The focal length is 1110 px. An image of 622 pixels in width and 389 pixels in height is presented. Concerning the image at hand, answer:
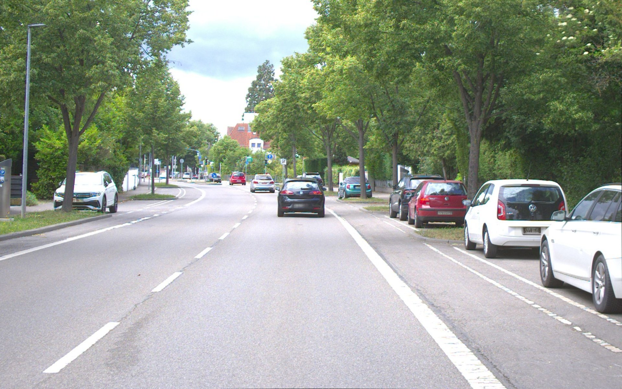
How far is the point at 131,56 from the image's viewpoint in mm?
35676

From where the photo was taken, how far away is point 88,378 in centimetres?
829

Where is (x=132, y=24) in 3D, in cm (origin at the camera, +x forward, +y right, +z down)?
(3689, -588, -547)

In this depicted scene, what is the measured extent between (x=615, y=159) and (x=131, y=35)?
15929 mm

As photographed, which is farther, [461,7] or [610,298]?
[461,7]

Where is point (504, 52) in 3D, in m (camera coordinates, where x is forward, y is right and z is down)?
(26.09, 4.61, -3.23)

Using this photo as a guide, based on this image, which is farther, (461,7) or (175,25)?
(175,25)

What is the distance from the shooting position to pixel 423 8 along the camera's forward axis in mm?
25847

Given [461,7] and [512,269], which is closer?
[512,269]

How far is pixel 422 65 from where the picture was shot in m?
29.1

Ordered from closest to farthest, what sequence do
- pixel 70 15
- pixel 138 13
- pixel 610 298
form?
pixel 610 298
pixel 70 15
pixel 138 13

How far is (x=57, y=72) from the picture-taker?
35581 mm

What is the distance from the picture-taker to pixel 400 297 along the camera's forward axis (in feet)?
46.2

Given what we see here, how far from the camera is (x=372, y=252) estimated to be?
2229cm

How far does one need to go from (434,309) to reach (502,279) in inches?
159

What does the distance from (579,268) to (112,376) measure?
24.0ft

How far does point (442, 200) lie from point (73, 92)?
46.3ft

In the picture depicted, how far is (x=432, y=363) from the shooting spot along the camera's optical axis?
9.22 metres

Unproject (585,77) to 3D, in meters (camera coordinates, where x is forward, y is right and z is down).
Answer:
(27.97, 6.98, -2.83)

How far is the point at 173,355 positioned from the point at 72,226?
22384 mm

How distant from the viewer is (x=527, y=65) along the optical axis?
26.0 metres

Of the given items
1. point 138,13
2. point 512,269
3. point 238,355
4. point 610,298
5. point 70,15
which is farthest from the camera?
point 138,13

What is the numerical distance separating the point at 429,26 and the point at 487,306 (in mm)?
13251
